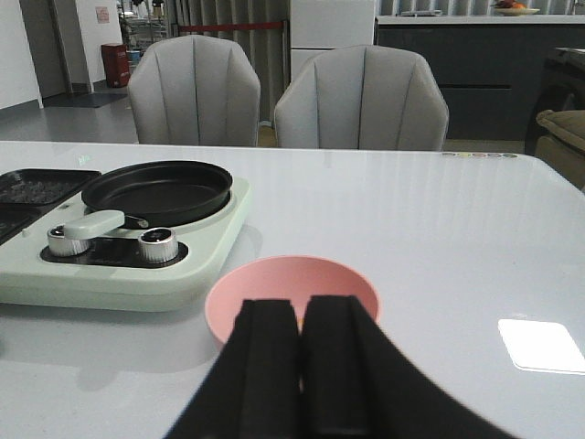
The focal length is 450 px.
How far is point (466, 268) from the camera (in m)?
0.489
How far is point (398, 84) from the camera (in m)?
1.275
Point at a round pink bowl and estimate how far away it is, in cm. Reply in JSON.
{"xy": [293, 278], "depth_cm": 39.1}
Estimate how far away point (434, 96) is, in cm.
119.2
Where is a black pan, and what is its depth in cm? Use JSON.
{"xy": [157, 194], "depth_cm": 54.5}
